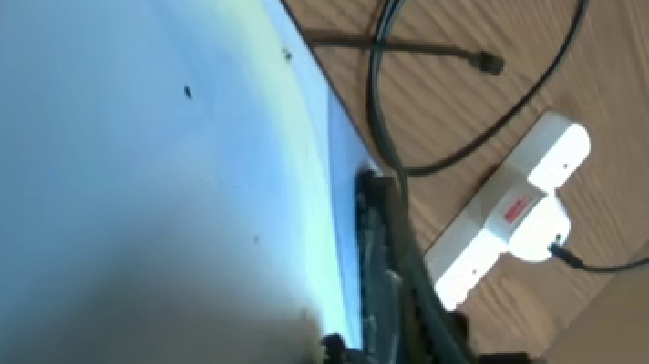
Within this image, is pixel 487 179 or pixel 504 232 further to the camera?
pixel 487 179

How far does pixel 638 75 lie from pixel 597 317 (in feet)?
1.24

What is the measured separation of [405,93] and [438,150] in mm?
67

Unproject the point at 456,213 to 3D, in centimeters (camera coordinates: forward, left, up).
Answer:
(48.0, -10.1, -2.5)

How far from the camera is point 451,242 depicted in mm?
478

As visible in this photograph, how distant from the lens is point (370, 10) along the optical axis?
0.31m

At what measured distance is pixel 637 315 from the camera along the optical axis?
77.0 centimetres

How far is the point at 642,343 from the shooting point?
0.76m

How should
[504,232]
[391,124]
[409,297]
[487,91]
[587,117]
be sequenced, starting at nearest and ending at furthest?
[409,297] < [391,124] < [487,91] < [504,232] < [587,117]

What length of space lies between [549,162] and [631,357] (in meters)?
0.41

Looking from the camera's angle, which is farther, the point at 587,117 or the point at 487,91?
the point at 587,117

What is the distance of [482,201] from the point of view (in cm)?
47.0

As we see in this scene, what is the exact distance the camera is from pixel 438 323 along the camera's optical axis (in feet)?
0.48

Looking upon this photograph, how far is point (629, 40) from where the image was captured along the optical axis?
488 mm

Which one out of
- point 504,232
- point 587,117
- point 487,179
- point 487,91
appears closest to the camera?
point 487,91

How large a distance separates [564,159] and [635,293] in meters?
0.39

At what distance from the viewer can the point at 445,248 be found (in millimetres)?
480

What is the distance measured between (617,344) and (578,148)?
0.40 meters

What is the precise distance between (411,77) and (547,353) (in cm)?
56.9

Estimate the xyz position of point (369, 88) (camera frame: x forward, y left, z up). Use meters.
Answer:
(0.343, -0.025, 0.054)

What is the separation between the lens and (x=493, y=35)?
15.17 inches

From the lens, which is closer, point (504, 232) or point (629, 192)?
point (504, 232)

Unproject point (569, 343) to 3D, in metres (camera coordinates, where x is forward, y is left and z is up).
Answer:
(0.793, -0.305, -0.203)
